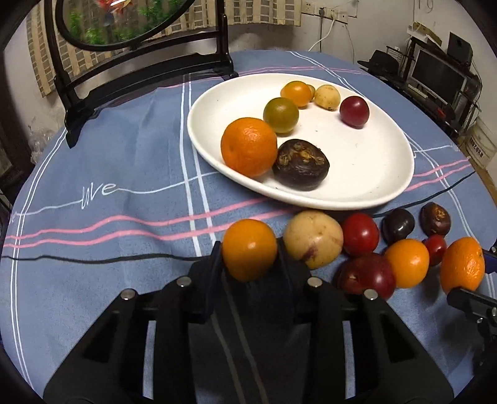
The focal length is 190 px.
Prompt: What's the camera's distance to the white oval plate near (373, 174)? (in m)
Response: Around 0.164 m.

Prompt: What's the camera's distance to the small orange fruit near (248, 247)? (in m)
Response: Around 0.101 m.

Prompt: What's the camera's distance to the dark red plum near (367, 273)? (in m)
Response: Around 0.087 m.

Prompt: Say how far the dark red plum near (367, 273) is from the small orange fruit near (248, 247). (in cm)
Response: Around 7.1 cm.

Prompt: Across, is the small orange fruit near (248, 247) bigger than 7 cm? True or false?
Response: False.

